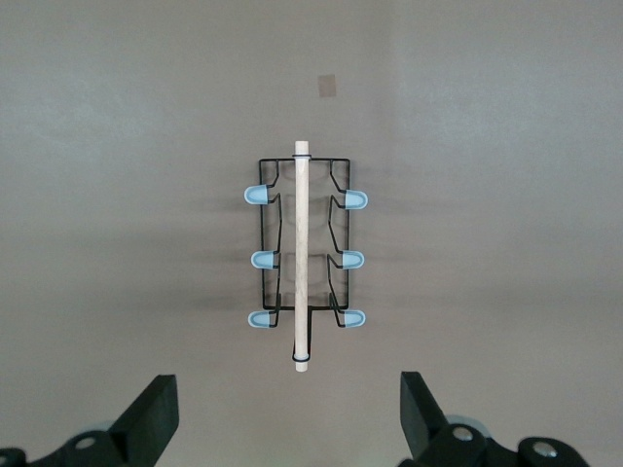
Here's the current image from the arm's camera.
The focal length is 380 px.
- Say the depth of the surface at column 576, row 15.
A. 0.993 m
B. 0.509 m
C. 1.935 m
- B. 0.509 m
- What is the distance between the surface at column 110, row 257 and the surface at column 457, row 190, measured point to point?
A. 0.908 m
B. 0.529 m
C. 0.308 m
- B. 0.529 m
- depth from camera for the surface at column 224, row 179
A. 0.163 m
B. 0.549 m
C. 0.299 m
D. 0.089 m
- B. 0.549 m
